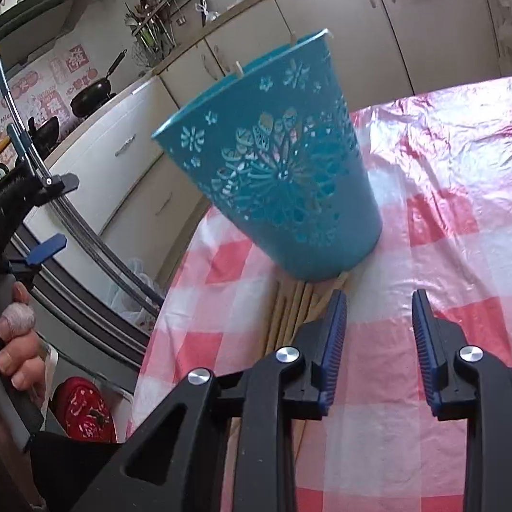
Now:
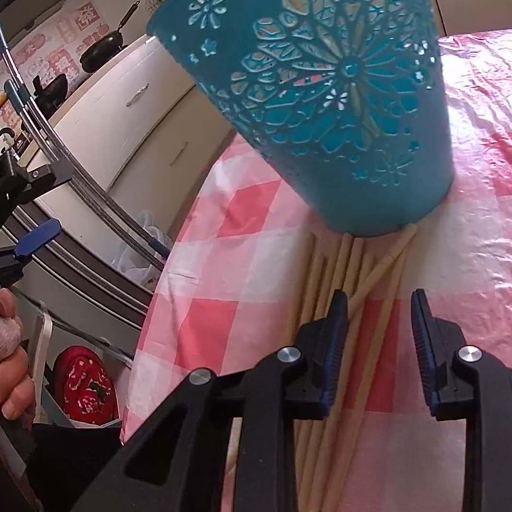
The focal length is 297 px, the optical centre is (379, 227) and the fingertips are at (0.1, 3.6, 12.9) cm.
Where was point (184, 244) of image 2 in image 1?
[178, 289]
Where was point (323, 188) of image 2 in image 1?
[279, 248]
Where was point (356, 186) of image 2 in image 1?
[300, 246]
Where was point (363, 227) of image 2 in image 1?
[312, 275]
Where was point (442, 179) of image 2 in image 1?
[369, 236]
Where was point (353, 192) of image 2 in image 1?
[299, 251]
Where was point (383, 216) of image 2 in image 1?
[324, 266]
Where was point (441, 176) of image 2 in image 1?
[368, 234]
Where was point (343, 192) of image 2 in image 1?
[293, 251]
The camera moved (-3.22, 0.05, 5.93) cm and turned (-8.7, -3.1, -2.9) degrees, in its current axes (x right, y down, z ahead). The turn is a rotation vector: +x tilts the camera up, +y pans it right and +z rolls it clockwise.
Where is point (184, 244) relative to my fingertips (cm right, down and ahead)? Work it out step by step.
Match in image 1: (178, 289)
Lens distortion: too large to triangulate
Estimated depth ≈ 23.9 cm
Right of the camera ≈ -18.7 cm
Down from the camera ≈ 1.7 cm
Offset = (right, down, depth) - fingertips = (-18.7, 1.7, 23.9) - (0.1, 3.6, 12.9) = (-18.8, -1.9, 11.0) cm
Would closing now pinch that exact spot? no
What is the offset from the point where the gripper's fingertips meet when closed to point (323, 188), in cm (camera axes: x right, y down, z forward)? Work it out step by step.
Match in image 1: (279, 248)
Lens distortion: too large to triangulate
Estimated depth ≈ 14.1 cm
Right of the camera = (x - centre x) * depth / focal length = (323 - 379) * 14.1 / 297 = -2.7 cm
Down from the camera = (y - centre y) * depth / focal length = (188 - 227) * 14.1 / 297 = -1.9 cm
Offset = (right, down, depth) - fingertips = (-2.7, -1.9, 14.1) - (0.1, 3.6, 12.9) = (-2.8, -5.5, 1.2) cm
Would closing now pinch that exact spot? no
